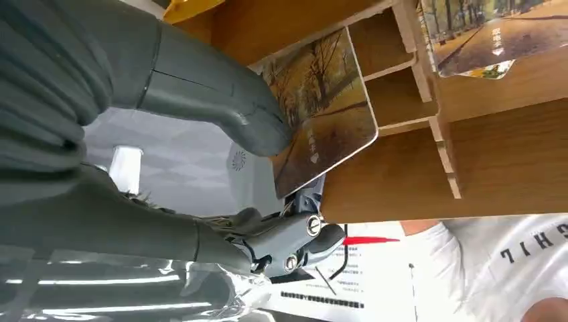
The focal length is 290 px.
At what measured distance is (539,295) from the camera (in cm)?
59.3

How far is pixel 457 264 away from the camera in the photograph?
669mm

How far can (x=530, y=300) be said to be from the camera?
59.7 centimetres

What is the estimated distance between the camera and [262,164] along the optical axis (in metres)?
1.351

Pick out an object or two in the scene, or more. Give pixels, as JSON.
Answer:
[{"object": "card", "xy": [322, 114]}]

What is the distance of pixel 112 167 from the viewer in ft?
9.412
